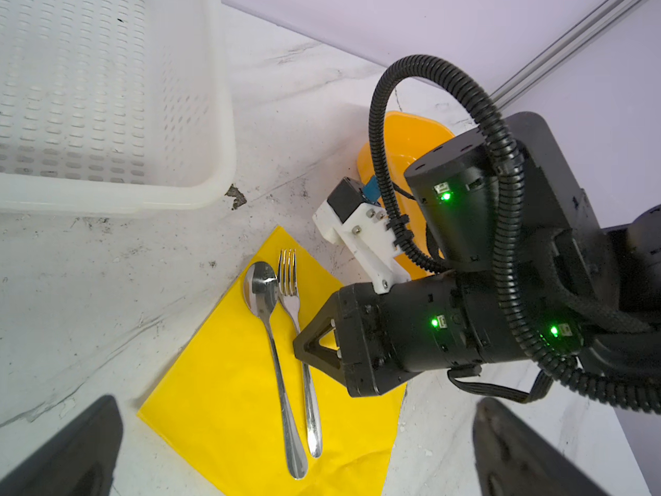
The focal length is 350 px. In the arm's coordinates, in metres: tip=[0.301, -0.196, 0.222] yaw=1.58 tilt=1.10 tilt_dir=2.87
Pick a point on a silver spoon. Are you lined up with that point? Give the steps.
Silver spoon: at (260, 277)
Spot straight below the gripper: (158, 443)
Offset right in the picture ≈ 0.060 m
Offset up in the picture ≈ 0.118 m
Picture right, in the arm's axes = (cos(yaw), sin(yaw)) = (cos(1.58), sin(1.58)) = (-0.009, 1.000)
Picture up, in the arm's axes = (-sin(yaw), cos(yaw)) = (-1.000, -0.009)
Move = offset right · picture right + offset up · picture up = 0.060 · (-0.009, 1.000) + 0.118 · (-1.000, -0.009) = (-0.119, 0.059) m
New position = tip + move = (0.301, -0.196) + (-0.119, 0.059) = (0.182, -0.137) m
Length of the move = √((-0.119)² + 0.059²) = 0.133 m
Lined up (within 0.02 m)? 0.133 ≥ 0.02, so no
